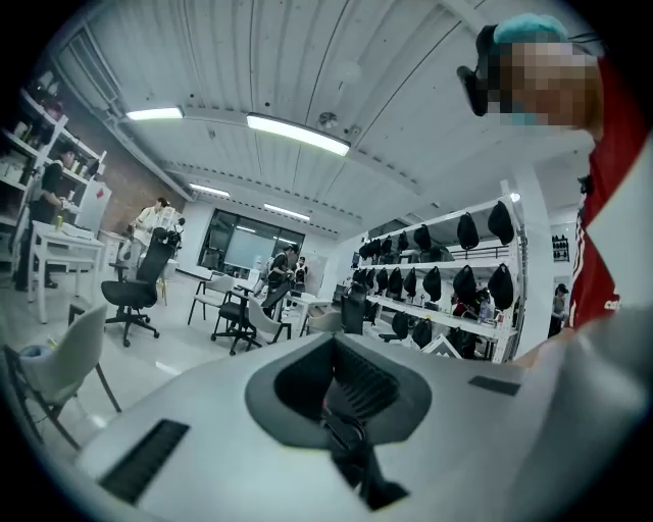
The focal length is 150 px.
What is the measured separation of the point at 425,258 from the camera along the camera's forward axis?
1415mm

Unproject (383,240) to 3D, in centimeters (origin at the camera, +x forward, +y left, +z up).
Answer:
(198.4, -70.5, 25.2)

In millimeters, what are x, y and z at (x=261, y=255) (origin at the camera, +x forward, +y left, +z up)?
(4535, 2121, 110)

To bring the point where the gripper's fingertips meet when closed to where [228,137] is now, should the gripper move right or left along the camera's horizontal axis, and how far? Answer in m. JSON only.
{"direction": "left", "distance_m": 1.690}

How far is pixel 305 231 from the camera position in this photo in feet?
15.736

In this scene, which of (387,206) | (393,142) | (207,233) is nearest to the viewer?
(393,142)

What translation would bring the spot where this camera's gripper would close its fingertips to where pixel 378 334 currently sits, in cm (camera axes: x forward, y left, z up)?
(132.1, -47.6, -71.9)

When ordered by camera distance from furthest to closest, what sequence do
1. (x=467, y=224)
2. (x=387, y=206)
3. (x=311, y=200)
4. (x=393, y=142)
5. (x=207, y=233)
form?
1. (x=207, y=233)
2. (x=311, y=200)
3. (x=387, y=206)
4. (x=393, y=142)
5. (x=467, y=224)

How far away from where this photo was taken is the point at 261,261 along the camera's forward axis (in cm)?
452.7

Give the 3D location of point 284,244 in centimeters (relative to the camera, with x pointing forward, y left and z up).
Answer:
(464.8, 142.7, 45.9)

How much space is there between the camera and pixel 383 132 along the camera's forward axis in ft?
4.849

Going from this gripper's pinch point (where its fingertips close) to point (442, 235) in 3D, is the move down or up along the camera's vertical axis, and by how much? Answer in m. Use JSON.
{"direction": "up", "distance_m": 0.312}

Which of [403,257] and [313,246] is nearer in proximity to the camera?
[403,257]

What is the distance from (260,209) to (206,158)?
219.5cm

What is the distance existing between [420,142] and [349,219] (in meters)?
2.610

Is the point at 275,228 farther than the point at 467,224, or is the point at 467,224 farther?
the point at 275,228

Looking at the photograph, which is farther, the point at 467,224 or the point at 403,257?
the point at 403,257

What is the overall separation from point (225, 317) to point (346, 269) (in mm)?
3731

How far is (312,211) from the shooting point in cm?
415.7

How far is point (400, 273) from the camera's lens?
153.2 cm

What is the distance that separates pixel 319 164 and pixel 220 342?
9.850ft

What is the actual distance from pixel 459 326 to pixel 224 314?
218.1 cm

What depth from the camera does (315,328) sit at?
1.703 meters

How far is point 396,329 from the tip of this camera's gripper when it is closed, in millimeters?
1405

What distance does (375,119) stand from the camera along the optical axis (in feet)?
4.395

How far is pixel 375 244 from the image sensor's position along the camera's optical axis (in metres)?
2.068

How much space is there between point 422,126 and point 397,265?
1604mm
